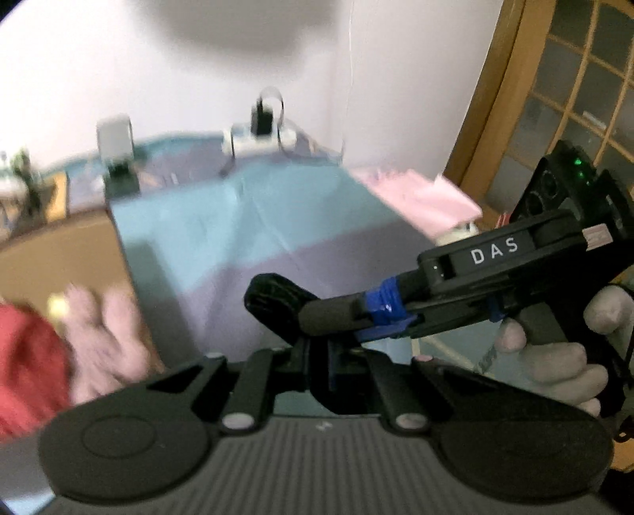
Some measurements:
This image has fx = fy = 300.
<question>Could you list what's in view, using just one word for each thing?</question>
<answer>Gripper, glove, box, toy, cloth, charger, cable, table, wall, door</answer>
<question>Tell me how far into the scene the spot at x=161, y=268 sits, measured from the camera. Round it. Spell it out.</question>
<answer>Thirty-four centimetres.</answer>
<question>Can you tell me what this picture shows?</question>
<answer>A black gripper and a gloved hand holding a device labelled DAS are in front of a blue and purple covered table, with a cardboard box holding a pink plush toy and something red on the left.</answer>
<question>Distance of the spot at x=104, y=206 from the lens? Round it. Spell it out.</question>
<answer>Twenty-four centimetres.</answer>
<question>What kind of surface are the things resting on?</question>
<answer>A table with a blue and purple covering</answer>
